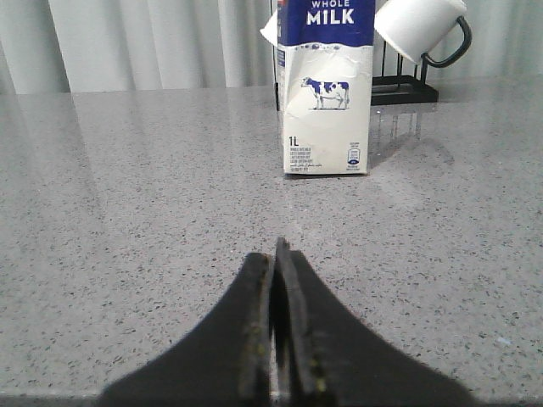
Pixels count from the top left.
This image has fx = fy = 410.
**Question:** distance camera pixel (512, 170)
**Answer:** 37 cm

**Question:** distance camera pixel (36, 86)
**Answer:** 78 cm

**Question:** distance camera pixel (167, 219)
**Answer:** 32 cm

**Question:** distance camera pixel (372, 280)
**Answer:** 24 cm

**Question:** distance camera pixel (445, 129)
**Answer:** 48 cm

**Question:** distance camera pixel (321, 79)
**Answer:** 34 cm

